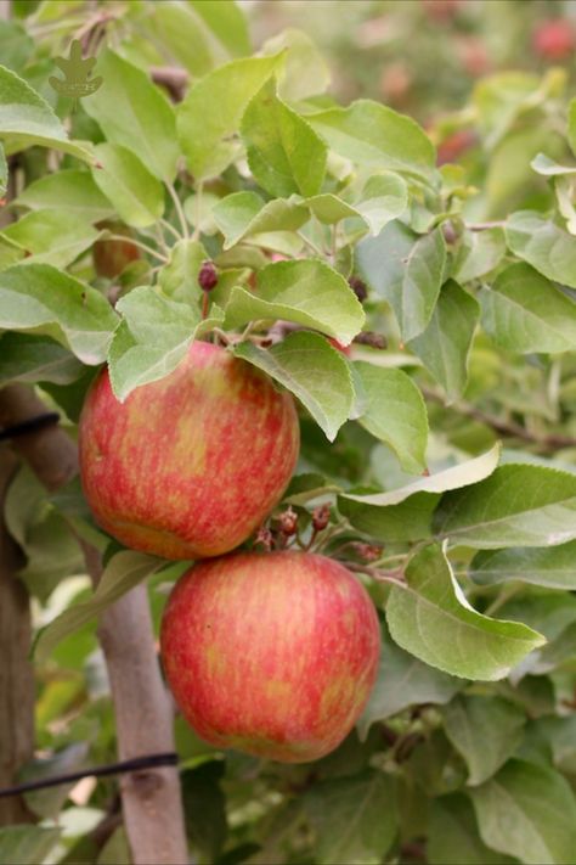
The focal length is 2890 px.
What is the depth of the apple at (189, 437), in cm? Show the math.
Endpoints: (78, 450), (298, 450)
Physical size: about 7.4 cm
Apparent size = 298 - 78 = 220 px
Distance = focal length * physical size / apparent size = 2890 * 7.4 / 220 = 97.2 cm
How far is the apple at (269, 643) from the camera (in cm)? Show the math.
Endpoints: (160, 653), (380, 653)
Physical size: about 7.5 cm
Apparent size = 380 - 160 = 220 px
Distance = focal length * physical size / apparent size = 2890 * 7.5 / 220 = 98.5 cm
